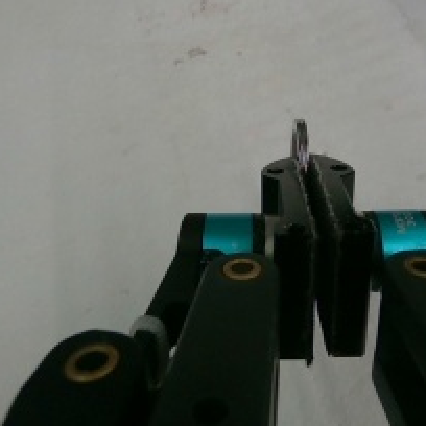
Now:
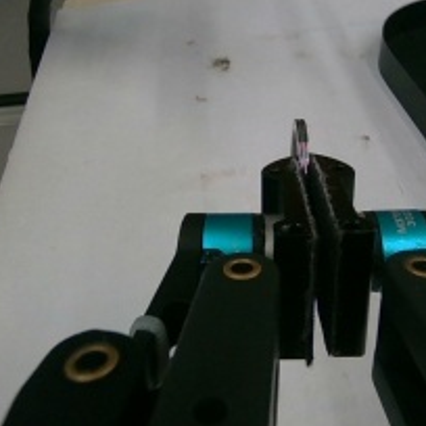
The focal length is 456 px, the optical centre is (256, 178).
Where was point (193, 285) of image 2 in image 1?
on the gripper
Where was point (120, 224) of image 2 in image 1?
[32, 10]
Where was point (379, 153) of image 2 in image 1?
out of view
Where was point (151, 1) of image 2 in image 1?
out of view
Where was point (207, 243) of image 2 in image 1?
on the gripper
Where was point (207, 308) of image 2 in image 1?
on the gripper
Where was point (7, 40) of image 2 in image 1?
out of view
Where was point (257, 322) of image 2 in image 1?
on the gripper
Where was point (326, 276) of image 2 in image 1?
on the gripper
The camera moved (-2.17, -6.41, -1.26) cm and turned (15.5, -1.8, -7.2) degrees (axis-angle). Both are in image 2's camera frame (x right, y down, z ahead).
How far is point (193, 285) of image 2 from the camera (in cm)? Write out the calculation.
Same point in image 1: it moves with the camera, so can't triangulate
Estimated depth ≈ 8.0 cm
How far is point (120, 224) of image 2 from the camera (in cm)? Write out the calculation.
Same point in image 1: (32, 10)
Lens distortion: small
With the camera's turn undone = (32, 10) rotated by (-15.5, 1.8, 7.2) degrees = (77, 118)
Parallax in y = 118 - 224 = -106 px
Pixels from centre = 118 - 178 = -60 px
Depth = (focal length * move down - pixels from centre * move ahead) / parallax = (456 * (-6.41) - (-60) * (-1.26)) / (-106) = (-2922.96 - 75.6) / (-106) = -2998.56 / (-106) = 28.3 cm
